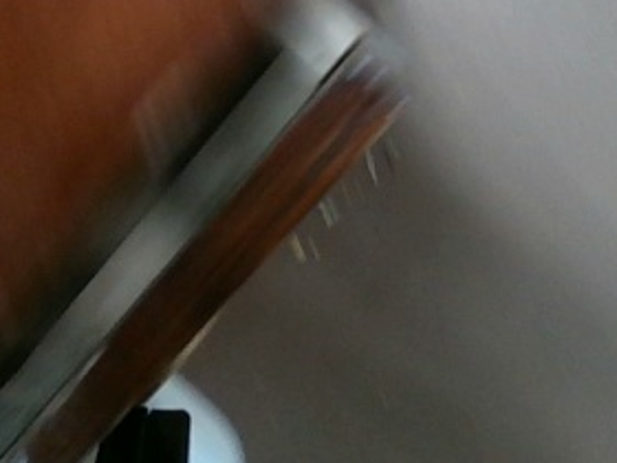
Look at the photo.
Seen from the camera, of point column 25, row 162 and point column 210, row 331 the further one is point column 210, row 331.
In camera coordinates, point column 201, row 212 has a depth of 12.3 cm.
In this image, the depth of point column 615, row 437 is roughly 32.8 cm.
Going straight from point column 25, row 162 to point column 203, row 137 covers 2.3 cm.
Along the camera's viewing axis, point column 203, row 137 is 11.1 cm out.
The distance of point column 452, row 111 from point column 210, row 331 is about 12.4 cm.
The distance from the camera to point column 172, row 188 is 11.4 cm.
